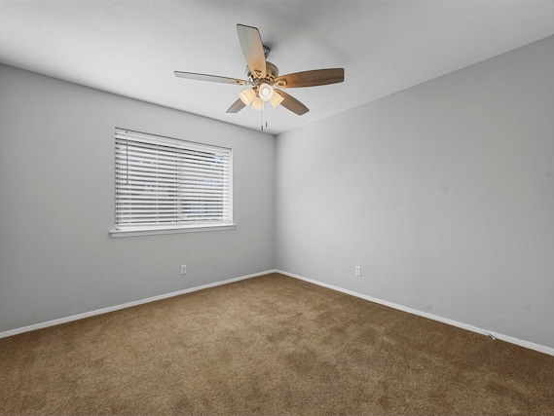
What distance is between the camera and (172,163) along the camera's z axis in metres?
3.50

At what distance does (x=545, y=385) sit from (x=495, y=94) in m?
2.27

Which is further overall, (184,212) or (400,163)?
(184,212)

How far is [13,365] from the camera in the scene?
6.32 ft

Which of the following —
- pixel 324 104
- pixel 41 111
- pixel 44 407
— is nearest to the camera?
pixel 44 407

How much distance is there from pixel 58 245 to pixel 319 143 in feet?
11.2

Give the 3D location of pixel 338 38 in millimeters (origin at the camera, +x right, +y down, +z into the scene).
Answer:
(485, -1336, 2003)

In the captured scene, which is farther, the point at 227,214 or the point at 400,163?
the point at 227,214

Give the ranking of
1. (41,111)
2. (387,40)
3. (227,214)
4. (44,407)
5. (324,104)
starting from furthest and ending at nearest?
(227,214) → (324,104) → (41,111) → (387,40) → (44,407)

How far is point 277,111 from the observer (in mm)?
3500

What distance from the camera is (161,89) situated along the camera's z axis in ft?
9.37

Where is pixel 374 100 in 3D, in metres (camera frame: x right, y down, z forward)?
(1.22, -1.34, 3.18)

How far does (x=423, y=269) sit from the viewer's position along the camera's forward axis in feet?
9.00

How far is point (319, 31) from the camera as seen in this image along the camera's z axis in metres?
1.93

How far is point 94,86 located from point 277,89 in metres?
2.10

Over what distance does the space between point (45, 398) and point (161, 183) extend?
2.35 meters

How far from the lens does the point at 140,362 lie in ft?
6.42

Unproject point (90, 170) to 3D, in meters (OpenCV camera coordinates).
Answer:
(-2.05, -0.42, 2.82)

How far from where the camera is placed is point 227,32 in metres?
1.95

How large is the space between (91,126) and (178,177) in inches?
43.9

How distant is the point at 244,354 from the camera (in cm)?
207

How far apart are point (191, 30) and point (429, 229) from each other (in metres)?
2.87

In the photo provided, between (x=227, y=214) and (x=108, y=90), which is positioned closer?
(x=108, y=90)
